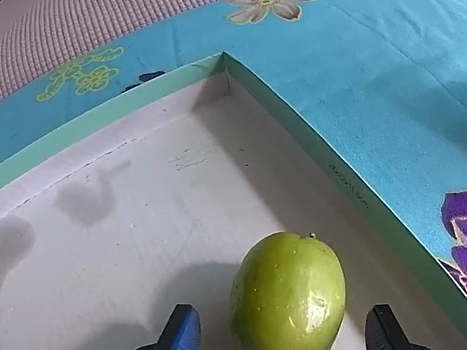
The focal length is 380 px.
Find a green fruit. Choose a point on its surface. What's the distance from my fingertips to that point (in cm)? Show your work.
Where the fingertips would meet: at (282, 320), depth ~ 12.9 cm
Green fruit: at (288, 313), depth ~ 11.2 cm
Ahead = object depth - fingertip depth = 11.2 - 12.9 = -1.7 cm
Right of the fingertips ~ 0.2 cm
Down from the fingertips ~ -0.7 cm
Total distance = sqrt(ahead**2 + right**2 + down**2) = sqrt((-1.7)**2 + 0.2**2 + (-0.7)**2) = 1.8 cm
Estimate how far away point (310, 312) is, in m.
0.11
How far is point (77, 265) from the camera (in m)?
0.16
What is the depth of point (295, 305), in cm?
11.3
